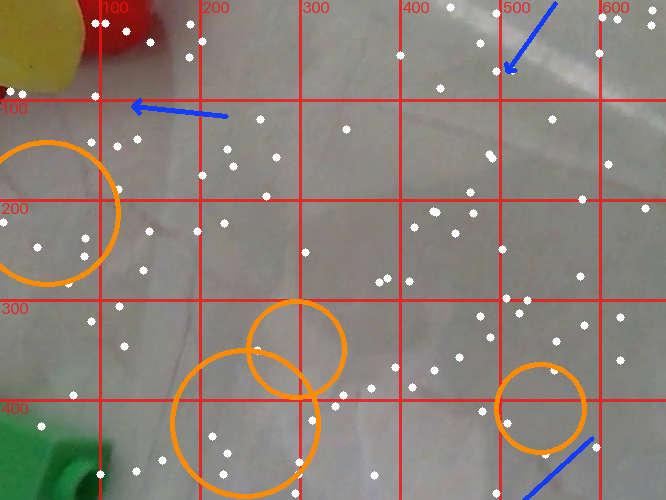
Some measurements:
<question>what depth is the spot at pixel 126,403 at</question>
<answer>Maybe 13.1 centimeters.</answer>
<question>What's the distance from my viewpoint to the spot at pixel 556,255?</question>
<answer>That's 10.9 centimeters.</answer>
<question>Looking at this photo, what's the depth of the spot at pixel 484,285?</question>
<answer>Roughly 11.2 centimeters from the viewpoint.</answer>
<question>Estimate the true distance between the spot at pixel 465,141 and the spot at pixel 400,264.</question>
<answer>The distance is about 2.8 centimeters.</answer>
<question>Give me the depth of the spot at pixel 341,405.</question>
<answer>About 11.4 centimeters.</answer>
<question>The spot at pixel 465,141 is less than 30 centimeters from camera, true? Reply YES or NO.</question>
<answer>YES</answer>
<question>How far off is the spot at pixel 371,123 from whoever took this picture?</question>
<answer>I'd say 13.1 centimeters.</answer>
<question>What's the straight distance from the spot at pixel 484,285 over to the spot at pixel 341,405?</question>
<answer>Estimated: 3.4 centimeters.</answer>
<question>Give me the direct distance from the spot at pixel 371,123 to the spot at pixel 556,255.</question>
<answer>Just about 4.7 centimeters.</answer>
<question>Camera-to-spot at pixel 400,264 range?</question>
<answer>11.9 centimeters, roughly.</answer>
